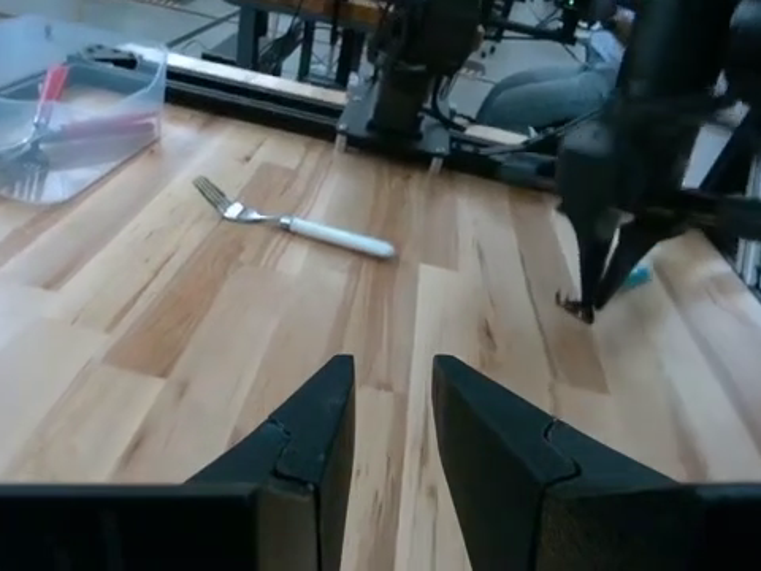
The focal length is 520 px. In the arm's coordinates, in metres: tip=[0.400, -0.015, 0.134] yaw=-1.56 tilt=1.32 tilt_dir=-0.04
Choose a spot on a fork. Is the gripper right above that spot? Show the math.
Fork: at (238, 213)
Spot straight below the gripper: below the image
Error right in the image ≈ -0.083 m
Error up in the image ≈ 0.303 m
Image right, in the arm's axes = (cos(yaw), sin(yaw)) = (cos(-1.56), sin(-1.56)) = (0.011, -1.000)
Image up, in the arm's axes = (-sin(yaw), cos(yaw)) = (1.000, 0.011)
Move = error right × image right + error up × image up = -0.083 × (0.011, -1.000) + 0.303 × (1.000, 0.011) = (0.302, 0.086) m
Goal = tip + move = (0.400, -0.015) + (0.302, 0.086) = (0.702, 0.071) m
Distance to move = √(0.302² + 0.086²) = 0.314 m
Lined up (within 0.02 m)? 0.314 ≥ 0.02, so no
